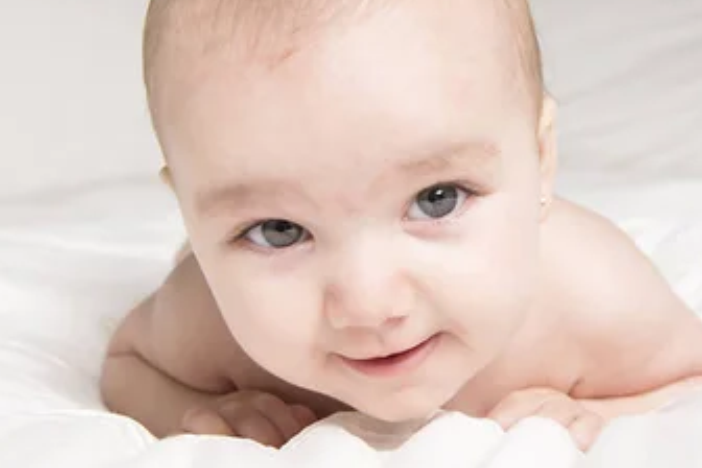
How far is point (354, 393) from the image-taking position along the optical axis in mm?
868

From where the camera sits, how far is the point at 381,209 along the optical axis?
2.67 ft

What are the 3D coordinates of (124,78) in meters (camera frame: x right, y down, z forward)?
(-0.32, -0.22, 2.28)

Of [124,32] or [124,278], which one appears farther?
[124,32]

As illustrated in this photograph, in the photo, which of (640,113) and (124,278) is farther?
(640,113)

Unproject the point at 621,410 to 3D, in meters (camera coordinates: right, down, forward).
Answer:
(0.18, 0.12, 1.06)

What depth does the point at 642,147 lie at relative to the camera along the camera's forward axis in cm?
220

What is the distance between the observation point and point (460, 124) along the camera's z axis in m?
0.83

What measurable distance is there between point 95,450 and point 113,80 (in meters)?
1.57

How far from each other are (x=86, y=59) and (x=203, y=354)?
123 cm

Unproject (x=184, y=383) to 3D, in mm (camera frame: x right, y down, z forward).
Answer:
(-117, 105, 1132)

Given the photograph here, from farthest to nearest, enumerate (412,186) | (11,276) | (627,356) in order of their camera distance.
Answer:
(11,276)
(627,356)
(412,186)

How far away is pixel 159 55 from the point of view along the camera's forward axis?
891 millimetres

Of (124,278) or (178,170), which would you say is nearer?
(178,170)

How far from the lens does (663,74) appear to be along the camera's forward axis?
233cm

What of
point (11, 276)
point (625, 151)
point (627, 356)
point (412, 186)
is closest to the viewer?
point (412, 186)

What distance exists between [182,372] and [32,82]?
121 centimetres

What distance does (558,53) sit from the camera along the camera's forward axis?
2.38 metres

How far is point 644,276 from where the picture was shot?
1.11 meters

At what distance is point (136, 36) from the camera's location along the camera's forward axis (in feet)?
7.52

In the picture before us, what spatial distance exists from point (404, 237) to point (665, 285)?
0.36m

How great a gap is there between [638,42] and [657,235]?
1.03m

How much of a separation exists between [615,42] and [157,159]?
71cm
